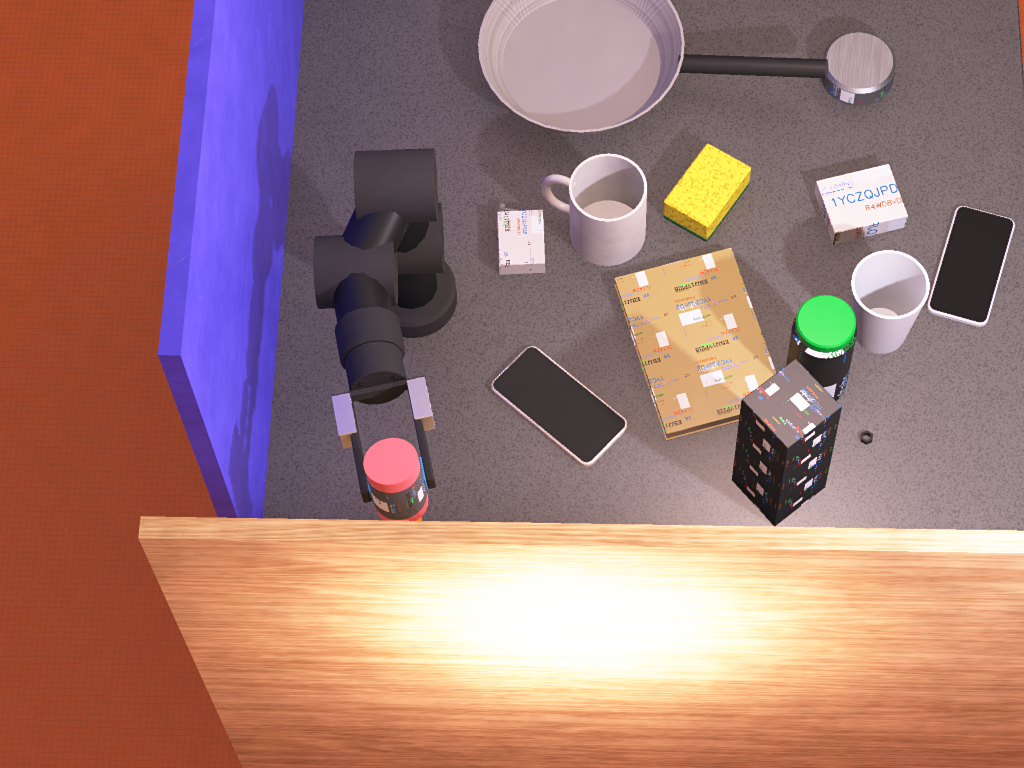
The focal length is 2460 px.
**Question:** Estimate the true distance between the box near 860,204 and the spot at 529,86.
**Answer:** 1.4 ft

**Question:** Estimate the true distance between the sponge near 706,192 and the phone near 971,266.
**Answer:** 1.0 ft

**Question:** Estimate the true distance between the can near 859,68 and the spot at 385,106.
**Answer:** 1.8 ft

